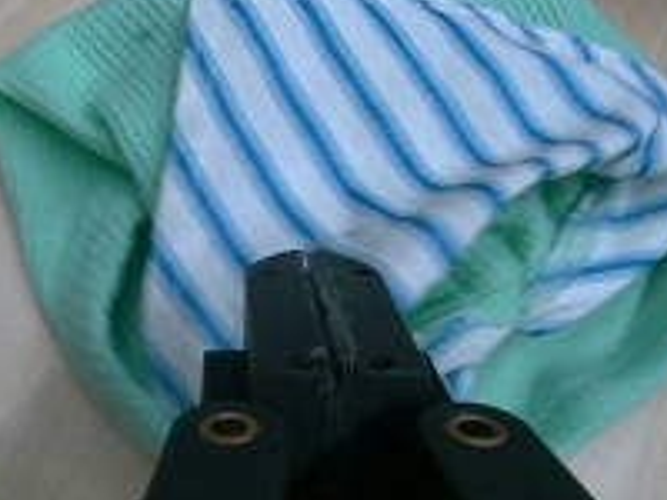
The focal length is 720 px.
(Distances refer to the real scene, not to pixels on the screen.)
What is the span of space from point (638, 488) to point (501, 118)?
0.289ft

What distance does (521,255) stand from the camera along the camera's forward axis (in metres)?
0.166

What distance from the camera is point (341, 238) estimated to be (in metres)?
0.143

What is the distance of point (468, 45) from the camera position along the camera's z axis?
16.0 centimetres

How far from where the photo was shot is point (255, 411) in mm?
71

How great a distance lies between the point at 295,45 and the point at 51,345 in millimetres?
80

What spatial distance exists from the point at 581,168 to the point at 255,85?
2.85 inches

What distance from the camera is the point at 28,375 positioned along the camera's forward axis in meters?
0.139

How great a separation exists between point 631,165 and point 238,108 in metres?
0.088

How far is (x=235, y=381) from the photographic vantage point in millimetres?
84

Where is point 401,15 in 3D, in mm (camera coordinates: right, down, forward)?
(14, -51, 161)

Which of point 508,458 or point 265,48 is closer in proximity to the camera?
point 508,458

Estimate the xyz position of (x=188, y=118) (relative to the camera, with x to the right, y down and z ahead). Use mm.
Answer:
(-29, -26, 141)

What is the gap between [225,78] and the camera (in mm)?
147

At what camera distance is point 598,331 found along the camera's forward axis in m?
0.178

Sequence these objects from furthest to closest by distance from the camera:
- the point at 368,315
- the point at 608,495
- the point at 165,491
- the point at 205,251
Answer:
1. the point at 608,495
2. the point at 205,251
3. the point at 368,315
4. the point at 165,491

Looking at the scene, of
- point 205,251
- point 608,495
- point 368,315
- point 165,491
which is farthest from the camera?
point 608,495

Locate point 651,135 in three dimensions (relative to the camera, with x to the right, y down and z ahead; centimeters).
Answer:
(6.8, -2.5, 16.7)

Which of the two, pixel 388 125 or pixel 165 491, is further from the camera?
pixel 388 125

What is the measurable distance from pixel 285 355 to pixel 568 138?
0.100 m

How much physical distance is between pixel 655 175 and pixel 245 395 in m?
0.127

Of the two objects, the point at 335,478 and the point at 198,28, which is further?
the point at 198,28

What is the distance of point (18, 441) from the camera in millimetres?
133
